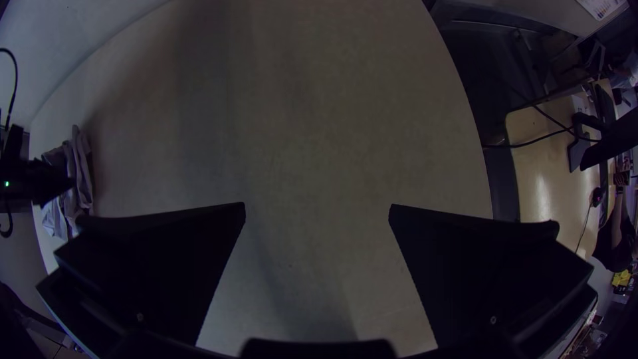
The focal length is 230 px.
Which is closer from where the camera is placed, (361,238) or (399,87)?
(361,238)

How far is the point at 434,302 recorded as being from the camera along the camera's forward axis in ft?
0.210

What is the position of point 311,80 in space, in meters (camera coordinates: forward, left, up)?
(0.272, 0.008, 0.088)

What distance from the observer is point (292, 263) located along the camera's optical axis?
248 mm

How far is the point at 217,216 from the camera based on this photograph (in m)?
0.080

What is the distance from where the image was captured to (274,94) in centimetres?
27.0

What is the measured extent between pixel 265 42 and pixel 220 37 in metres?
0.073

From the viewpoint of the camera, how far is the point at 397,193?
0.258m

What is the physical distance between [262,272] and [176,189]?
6.04 inches

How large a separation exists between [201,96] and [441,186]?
1.094 feet

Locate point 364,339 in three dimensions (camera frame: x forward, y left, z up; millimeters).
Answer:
(235, -65, -263)

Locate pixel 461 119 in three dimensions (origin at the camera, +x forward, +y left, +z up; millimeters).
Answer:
(268, -198, 44)

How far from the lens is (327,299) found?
243mm

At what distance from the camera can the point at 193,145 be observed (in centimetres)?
26.2

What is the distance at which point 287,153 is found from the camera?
10.33 inches

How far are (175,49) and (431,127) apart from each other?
1.271 ft

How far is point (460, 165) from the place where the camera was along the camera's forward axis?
0.261 metres

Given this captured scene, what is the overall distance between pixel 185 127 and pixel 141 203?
5.30 inches

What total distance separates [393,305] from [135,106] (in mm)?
474

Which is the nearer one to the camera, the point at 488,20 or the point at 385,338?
the point at 385,338

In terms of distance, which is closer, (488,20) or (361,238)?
(361,238)
